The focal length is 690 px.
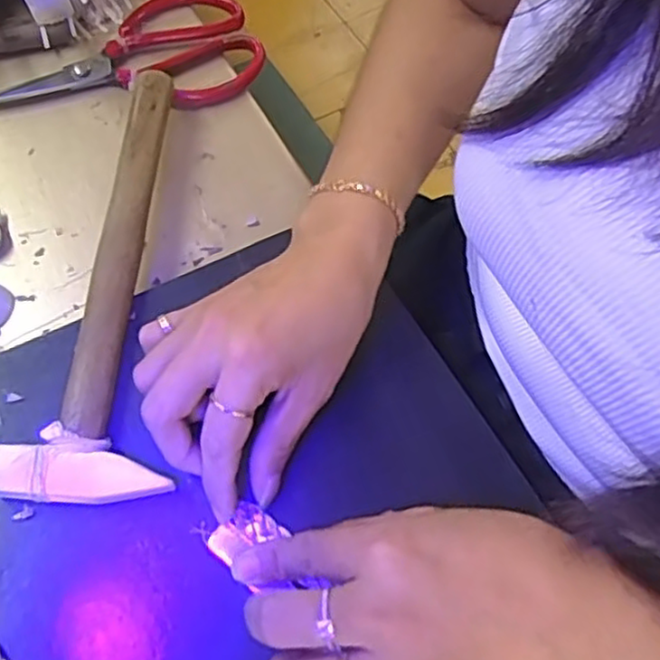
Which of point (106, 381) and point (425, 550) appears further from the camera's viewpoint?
point (106, 381)

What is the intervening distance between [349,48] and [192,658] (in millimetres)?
1299

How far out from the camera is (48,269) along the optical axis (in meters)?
0.388

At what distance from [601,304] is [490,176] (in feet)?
0.200

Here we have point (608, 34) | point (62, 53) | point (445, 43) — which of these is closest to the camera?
point (608, 34)

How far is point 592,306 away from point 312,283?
0.120m

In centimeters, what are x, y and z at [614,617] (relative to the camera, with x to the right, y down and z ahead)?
(9.5, 9.5, 27.6)

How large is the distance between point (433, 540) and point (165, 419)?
0.118 metres

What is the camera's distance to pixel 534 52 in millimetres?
238

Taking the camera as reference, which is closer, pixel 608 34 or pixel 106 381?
pixel 608 34

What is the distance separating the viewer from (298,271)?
1.072ft

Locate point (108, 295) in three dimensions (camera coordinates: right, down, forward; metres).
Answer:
(-0.115, -0.019, 0.346)

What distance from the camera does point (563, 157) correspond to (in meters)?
0.236

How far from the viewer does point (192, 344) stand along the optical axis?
1.019 ft

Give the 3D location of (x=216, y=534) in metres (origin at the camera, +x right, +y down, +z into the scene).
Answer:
(-0.054, 0.090, 0.332)

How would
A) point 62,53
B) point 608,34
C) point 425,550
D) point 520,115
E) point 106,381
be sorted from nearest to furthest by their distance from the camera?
point 608,34 < point 520,115 < point 425,550 < point 106,381 < point 62,53

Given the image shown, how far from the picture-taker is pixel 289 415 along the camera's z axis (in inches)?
12.89

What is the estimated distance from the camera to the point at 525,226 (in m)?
0.261

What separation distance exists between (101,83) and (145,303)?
174 mm

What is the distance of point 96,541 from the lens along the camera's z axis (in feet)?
1.065

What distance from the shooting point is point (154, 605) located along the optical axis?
32.4 cm

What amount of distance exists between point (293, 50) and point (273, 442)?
4.063 ft

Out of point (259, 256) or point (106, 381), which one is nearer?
point (106, 381)
